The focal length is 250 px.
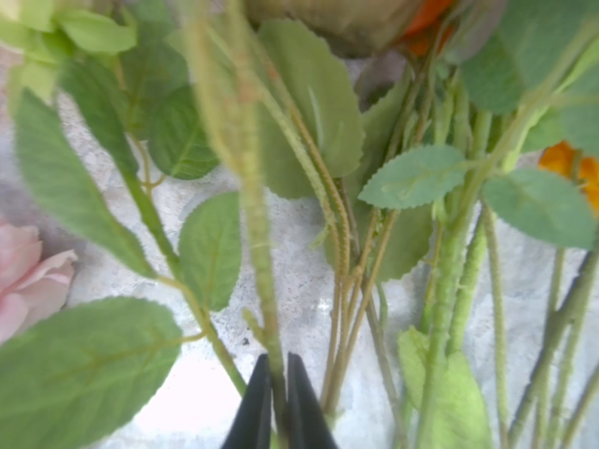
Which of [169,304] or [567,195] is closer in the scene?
[567,195]

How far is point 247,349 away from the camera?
127mm

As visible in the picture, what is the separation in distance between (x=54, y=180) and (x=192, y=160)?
0.045 m

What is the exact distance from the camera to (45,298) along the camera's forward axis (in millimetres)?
94

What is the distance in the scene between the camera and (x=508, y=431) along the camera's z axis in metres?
0.142

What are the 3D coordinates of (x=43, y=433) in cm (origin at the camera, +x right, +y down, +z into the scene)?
(-5.7, 4.4, 5.2)

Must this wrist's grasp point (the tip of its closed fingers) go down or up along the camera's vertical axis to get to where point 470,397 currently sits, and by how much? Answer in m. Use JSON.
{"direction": "down", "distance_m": 0.023}

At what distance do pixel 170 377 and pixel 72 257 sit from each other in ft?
0.233

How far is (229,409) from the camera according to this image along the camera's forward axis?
12.6cm

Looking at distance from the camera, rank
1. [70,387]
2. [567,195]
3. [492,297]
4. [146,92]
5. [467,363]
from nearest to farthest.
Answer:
[70,387] → [567,195] → [146,92] → [467,363] → [492,297]

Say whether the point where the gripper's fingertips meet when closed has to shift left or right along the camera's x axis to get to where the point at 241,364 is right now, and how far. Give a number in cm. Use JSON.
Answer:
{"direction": "left", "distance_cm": 2.1}

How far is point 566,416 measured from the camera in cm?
15.2

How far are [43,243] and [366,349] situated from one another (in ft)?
0.547

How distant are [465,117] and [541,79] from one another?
2.1cm

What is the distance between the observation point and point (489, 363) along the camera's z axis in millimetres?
151

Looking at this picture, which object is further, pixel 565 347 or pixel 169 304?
pixel 565 347

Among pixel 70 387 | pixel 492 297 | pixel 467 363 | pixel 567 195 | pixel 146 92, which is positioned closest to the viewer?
pixel 70 387

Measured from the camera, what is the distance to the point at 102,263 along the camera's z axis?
11.3 centimetres

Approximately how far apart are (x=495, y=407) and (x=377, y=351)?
0.078 metres

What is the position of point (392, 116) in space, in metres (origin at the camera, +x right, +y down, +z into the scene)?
(0.038, -0.042, 0.109)

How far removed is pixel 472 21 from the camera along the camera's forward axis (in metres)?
0.079

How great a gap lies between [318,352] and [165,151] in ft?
0.383

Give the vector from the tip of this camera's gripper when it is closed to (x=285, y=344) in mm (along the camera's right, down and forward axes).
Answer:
(1, 7, 36)

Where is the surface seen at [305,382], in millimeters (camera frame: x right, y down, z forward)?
(1, 44, 76)

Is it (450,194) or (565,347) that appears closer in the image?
(450,194)

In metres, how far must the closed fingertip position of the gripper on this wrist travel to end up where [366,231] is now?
0.063

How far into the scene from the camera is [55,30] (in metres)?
0.084
